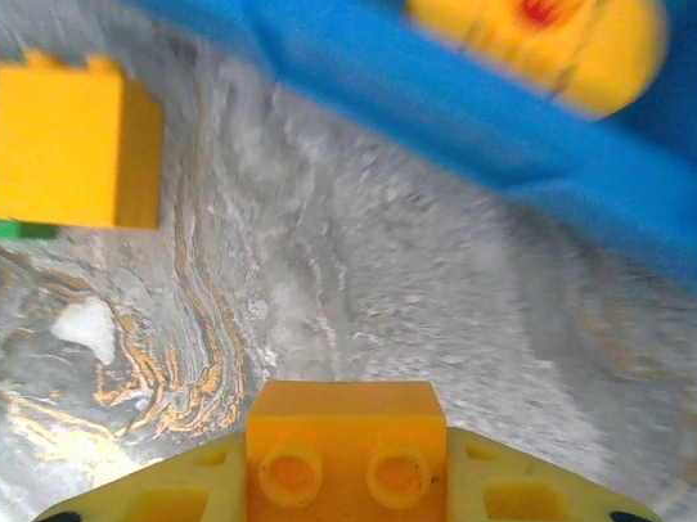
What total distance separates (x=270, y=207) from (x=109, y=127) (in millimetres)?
51

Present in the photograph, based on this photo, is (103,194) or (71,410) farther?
(71,410)

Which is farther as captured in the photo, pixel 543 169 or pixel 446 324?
pixel 446 324

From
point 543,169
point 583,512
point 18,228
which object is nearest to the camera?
point 583,512

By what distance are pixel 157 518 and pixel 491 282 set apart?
118 mm

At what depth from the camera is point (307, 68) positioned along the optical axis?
0.397ft

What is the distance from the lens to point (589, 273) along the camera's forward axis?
0.521ft

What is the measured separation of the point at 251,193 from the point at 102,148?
0.149 feet

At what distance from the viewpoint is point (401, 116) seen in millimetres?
123

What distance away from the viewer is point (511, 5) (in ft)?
0.398

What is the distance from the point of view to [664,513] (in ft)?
0.529

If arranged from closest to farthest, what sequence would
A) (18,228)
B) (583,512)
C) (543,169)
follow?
(583,512)
(543,169)
(18,228)

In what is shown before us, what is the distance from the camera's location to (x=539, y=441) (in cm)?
16.0

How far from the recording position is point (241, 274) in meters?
0.156

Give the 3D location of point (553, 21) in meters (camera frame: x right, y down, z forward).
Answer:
(0.049, -0.058, 0.122)

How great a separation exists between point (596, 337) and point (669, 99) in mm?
72

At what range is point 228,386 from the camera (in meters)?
0.157

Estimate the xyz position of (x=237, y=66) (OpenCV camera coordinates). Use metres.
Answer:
(-0.034, -0.060, 0.155)

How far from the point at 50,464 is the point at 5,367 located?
1.34 inches

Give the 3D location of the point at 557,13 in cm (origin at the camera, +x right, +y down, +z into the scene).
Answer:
(5.0, -6.0, 12.2)

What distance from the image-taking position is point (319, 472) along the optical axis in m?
0.076

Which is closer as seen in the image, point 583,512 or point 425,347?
point 583,512

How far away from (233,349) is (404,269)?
2.32 inches
